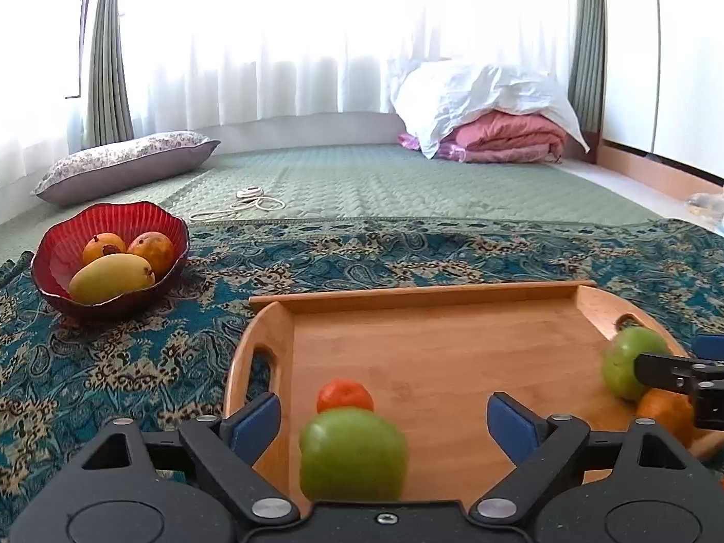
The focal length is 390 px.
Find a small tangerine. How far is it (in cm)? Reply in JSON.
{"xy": [345, 395], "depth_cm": 23.2}
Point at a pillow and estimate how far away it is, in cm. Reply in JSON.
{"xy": [126, 159], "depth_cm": 97.5}
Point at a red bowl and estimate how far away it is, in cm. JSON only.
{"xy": [59, 251], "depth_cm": 35.5}
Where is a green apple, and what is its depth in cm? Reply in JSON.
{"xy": [352, 460], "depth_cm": 16.5}
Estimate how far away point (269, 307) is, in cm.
33.3
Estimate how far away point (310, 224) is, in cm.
61.5
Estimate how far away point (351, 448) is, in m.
0.17
